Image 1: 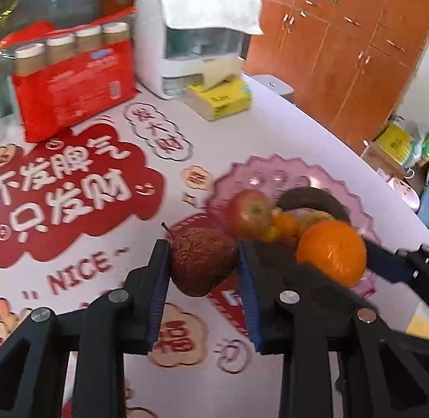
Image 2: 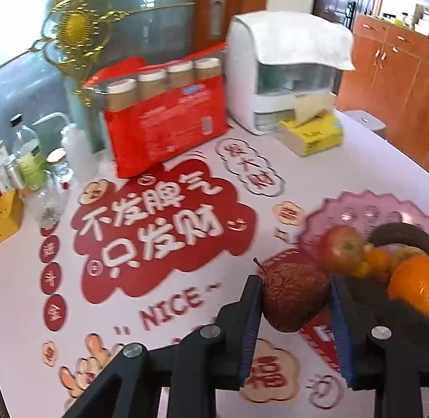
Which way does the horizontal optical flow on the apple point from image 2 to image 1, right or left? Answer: left
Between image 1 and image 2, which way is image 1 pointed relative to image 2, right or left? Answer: right
